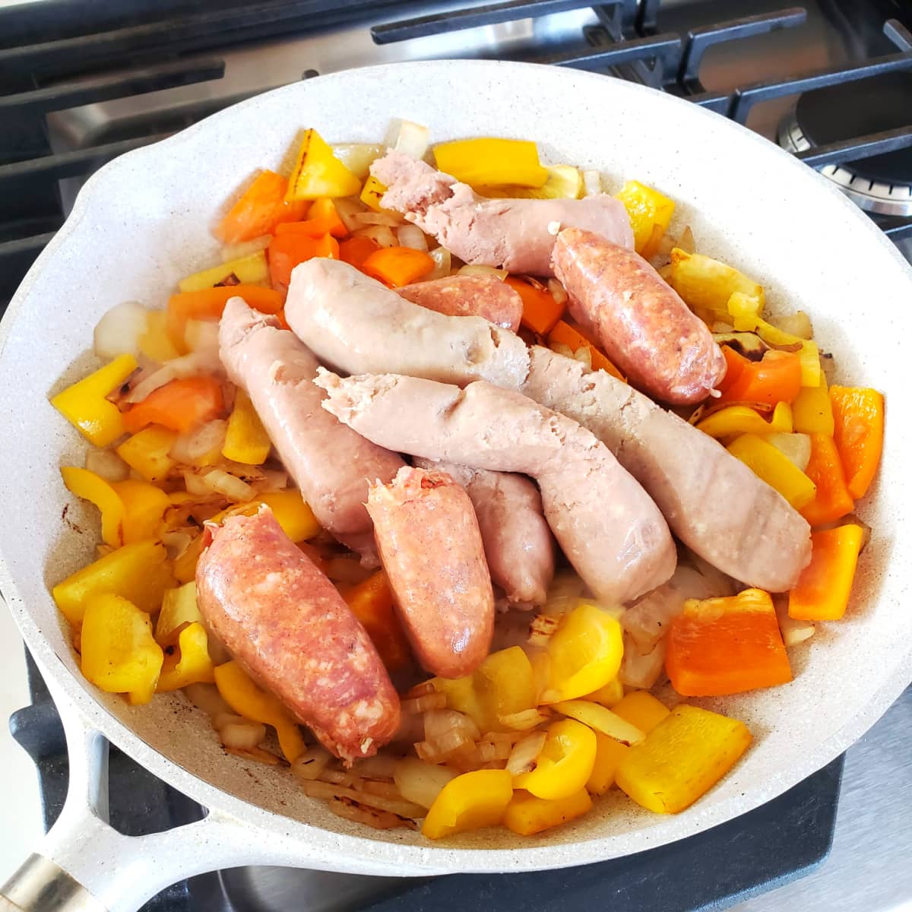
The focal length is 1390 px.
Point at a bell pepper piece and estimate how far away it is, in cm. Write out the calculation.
Pixel: (681, 758)
Edge pixels: (626, 793), (742, 722)
Apparent span = √((742 − 626)² + (793 − 722)²) = 136 px
Physical span ≈ 4.0 cm
Distance from the camera = focal length × physical span ÷ apparent span = 1390 × 4.0 ÷ 136 = 40.9 cm
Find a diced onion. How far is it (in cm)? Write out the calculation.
Pixel: (120, 330)
Edge pixels: (99, 356), (141, 305)
Apparent span = √((141 − 99)² + (356 − 305)²) = 66 px
Physical span ≈ 2.4 cm
Distance from the camera = focal length × physical span ÷ apparent span = 1390 × 2.4 ÷ 66 = 50.5 cm
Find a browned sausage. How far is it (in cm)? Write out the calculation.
Pixel: (295, 634)
Edge pixels: (213, 527), (380, 746)
Apparent span = √((380 − 213)² + (746 − 527)²) = 275 px
Physical span ≈ 8.1 cm
Distance from the camera = focal length × physical span ÷ apparent span = 1390 × 8.1 ÷ 275 = 40.9 cm
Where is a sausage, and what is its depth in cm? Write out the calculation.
Pixel: (525, 448)
Edge pixels: (320, 371), (676, 557)
Apparent span = √((676 − 320)² + (557 − 371)²) = 402 px
Physical span ≈ 12.5 cm
Distance from the camera = focal length × physical span ÷ apparent span = 1390 × 12.5 ÷ 402 = 43.2 cm
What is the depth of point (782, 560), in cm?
44.1
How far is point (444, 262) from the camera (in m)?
0.516
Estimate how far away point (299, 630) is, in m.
0.404
